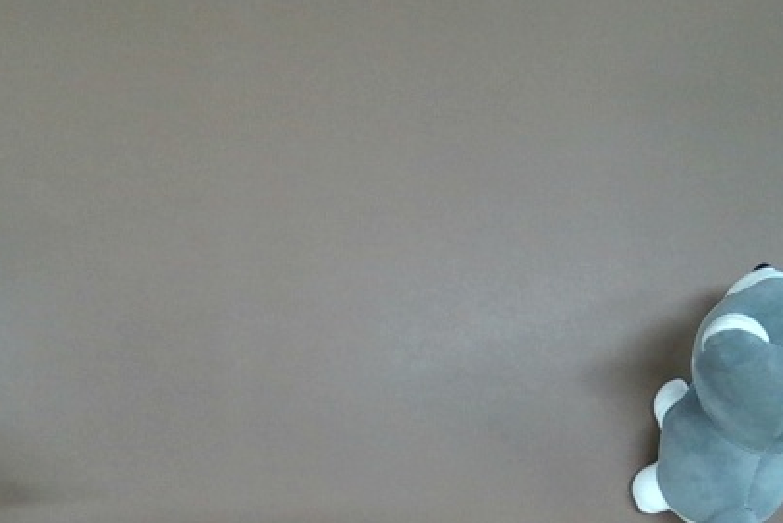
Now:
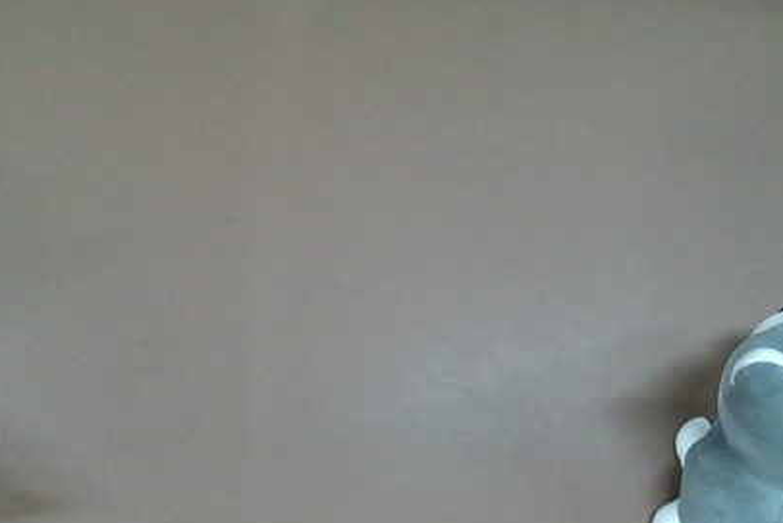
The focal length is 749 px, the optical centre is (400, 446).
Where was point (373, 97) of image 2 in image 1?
[333, 62]
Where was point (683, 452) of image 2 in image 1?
[661, 415]
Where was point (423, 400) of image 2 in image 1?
[398, 373]
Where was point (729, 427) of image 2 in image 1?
[703, 392]
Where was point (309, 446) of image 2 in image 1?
[287, 425]
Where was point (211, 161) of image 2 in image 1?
[171, 137]
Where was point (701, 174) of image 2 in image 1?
[674, 128]
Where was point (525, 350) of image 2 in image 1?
[499, 318]
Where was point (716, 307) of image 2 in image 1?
[692, 266]
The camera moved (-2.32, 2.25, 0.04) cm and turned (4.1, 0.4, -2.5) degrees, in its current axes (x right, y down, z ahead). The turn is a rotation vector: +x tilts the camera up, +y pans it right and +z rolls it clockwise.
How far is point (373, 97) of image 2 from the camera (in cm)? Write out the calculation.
Match in image 1: (333, 62)
Lens distortion: small
Corrected for the turn = (333, 62) rotated by (-4.1, -0.4, 2.5) degrees = (345, 125)
Disparity in x = 345 − 373 = -28 px
Pixels from centre = 345 − 400 = -55 px
Depth = (focal length × move right − pixels from centre × move ahead) ÷ disparity = (749 × (-2.32) − (-55) × 0.04) ÷ (-28) = (-1737.68 − (-2.2)) ÷ (-28) = -1735.48 ÷ (-28) = 62.0 cm
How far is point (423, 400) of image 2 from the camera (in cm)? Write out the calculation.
Match in image 1: (398, 373)
Lens distortion: small
Corrected for the turn = (398, 373) rotated by (-4.1, -0.4, 2.5) degrees = (395, 427)
Disparity in x = 395 − 423 = -28 px
Pixels from centre = 395 − 400 = -5 px
Depth = (focal length × move right − pixels from centre × move ahead) ÷ disparity = (749 × (-2.32) − (-5) × 0.04) ÷ (-28) = (-1737.68 − (-0.2)) ÷ (-28) = -1737.48 ÷ (-28) = 62.1 cm
